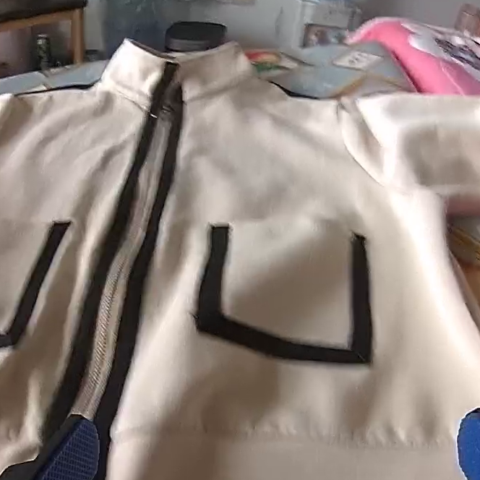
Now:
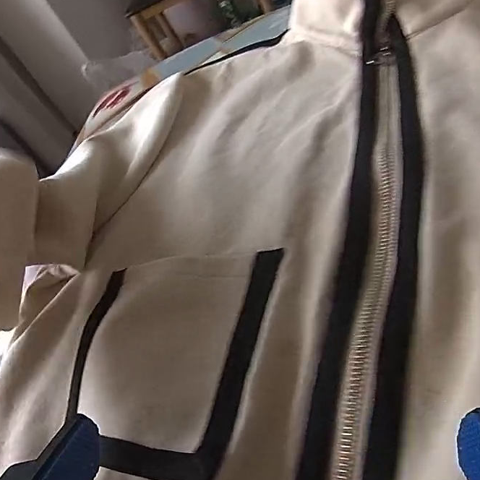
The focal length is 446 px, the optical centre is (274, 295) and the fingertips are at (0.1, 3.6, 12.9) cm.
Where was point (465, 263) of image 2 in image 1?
[188, 239]
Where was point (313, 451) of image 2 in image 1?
[83, 334]
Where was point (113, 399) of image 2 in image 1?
out of view
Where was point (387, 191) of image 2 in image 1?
[145, 195]
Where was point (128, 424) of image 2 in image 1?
out of view
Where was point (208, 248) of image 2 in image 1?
[18, 215]
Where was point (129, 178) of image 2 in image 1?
out of view
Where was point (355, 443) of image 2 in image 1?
[109, 330]
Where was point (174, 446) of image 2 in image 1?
out of view
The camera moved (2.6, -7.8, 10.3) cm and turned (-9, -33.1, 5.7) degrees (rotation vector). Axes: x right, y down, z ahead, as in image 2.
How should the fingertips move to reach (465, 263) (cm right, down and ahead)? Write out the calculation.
Match in image 1: (188, 239)
Lens distortion: large, but it has little effect on this depth
Corrected for the turn = (188, 239) rotated by (9, 33.1, -5.7) degrees = (448, 154)
Parallax in y = 154 - 263 = -109 px
Pixels from centre = 154 - 295 = -141 px
Depth = (focal length * move down - pixels from centre * move ahead) / parallax = (446 * (-7.8) - (-141) * 10.3) / (-109) = (-3478.8 - (-1452.3)) / (-109) = -2026.5 / (-109) = 18.6 cm
Right of the camera ~ 8.6 cm
Down from the camera ~ -1.4 cm
Offset = (right, down, depth) - fingertips = (8.6, -1.4, 18.6) - (0.1, 3.6, 12.9) = (8.5, -5.0, 5.7) cm
If I closed now, would that point be between the fingertips? no
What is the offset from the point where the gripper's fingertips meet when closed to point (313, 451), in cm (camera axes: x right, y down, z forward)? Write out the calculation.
Match in image 1: (83, 334)
Lens distortion: large, but it has little effect on this depth
Corrected for the turn = (83, 334) rotated by (9, 33.1, -5.7) degrees = (353, 267)
Parallax in y = 267 - 451 = -184 px
Pixels from centre = 267 - 295 = -28 px
Depth = (focal length * move down - pixels from centre * move ahead) / parallax = (446 * (-7.8) - (-28) * 10.3) / (-184) = (-3478.8 - (-288.4)) / (-184) = -3190.4 / (-184) = 17.3 cm
Right of the camera ~ 1.6 cm
Down from the camera ~ 6.3 cm
Offset = (right, down, depth) - fingertips = (1.6, 6.3, 17.3) - (0.1, 3.6, 12.9) = (1.5, 2.7, 4.4) cm
If I closed now, would that point be between the fingertips? no
